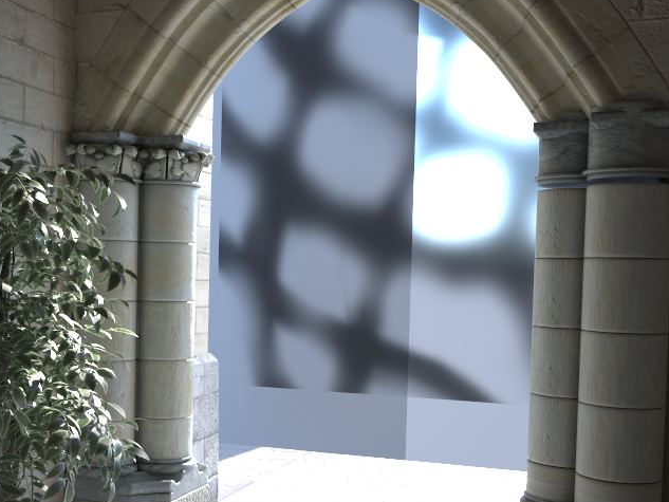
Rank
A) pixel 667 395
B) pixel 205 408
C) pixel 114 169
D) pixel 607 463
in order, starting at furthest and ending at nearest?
pixel 205 408 > pixel 114 169 > pixel 667 395 > pixel 607 463

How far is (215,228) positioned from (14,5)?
6.84 m

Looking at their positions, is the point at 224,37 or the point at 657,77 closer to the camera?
the point at 657,77

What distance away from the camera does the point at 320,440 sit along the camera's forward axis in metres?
9.61

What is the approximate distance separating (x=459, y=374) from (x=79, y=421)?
2.92 metres

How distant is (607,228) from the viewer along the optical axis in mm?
2995

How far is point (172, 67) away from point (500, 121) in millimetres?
2017

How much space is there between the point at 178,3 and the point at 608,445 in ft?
6.98

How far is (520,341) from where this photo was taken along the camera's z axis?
4.91 m

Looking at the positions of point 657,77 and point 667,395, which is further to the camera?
point 667,395

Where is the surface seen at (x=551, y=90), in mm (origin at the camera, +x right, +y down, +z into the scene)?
(716, -530, 3234)

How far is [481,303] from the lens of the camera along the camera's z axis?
16.3ft

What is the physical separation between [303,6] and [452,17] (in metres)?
2.08

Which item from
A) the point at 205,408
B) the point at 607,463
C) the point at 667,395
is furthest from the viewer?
the point at 205,408

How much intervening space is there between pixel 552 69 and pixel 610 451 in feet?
4.13

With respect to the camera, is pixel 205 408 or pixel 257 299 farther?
pixel 257 299

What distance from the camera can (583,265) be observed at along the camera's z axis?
122 inches

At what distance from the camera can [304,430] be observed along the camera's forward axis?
9660 mm

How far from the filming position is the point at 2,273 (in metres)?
2.56

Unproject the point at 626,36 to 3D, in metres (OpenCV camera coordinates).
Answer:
(0.89, -0.65, 3.02)

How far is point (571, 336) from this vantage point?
10.4ft

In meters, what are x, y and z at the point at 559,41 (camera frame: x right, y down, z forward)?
(0.70, -0.65, 3.07)

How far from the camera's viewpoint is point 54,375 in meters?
2.50
